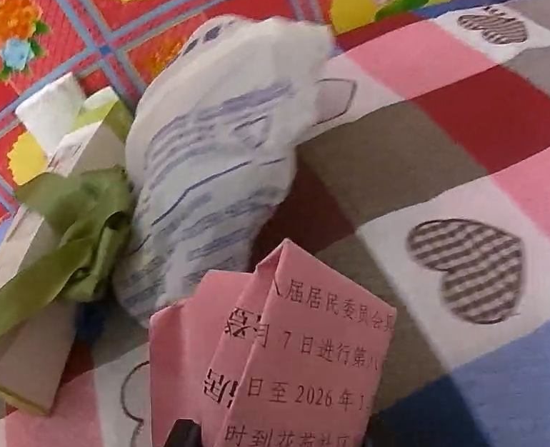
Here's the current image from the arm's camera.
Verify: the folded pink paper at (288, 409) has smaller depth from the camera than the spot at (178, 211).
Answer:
Yes.
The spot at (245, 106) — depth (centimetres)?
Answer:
~16.2 centimetres.
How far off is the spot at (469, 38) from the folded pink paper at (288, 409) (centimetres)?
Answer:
~28.1 centimetres.
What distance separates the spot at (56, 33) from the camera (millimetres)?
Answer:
~271 millimetres.
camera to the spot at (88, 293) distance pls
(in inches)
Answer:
~7.1 inches.
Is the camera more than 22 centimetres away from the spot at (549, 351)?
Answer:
No.
